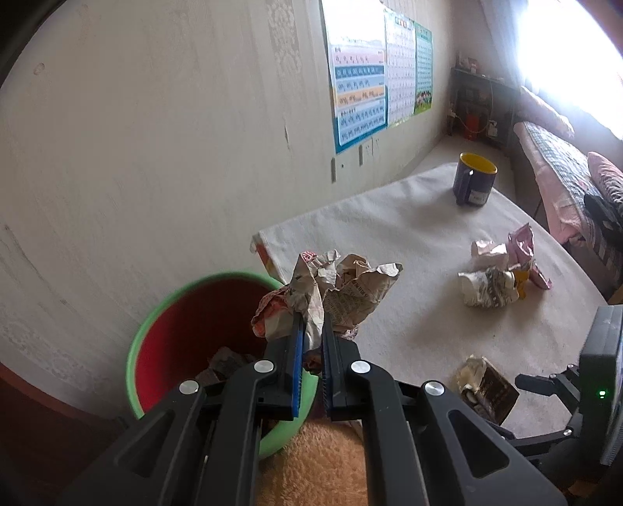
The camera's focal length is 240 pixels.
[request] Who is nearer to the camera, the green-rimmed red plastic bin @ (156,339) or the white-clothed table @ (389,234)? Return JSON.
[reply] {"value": "green-rimmed red plastic bin"}
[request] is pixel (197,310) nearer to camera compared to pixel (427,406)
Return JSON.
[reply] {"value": false}
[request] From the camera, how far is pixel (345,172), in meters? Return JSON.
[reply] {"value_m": 0.785}
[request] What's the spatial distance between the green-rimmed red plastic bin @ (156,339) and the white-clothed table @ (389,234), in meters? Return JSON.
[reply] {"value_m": 0.386}
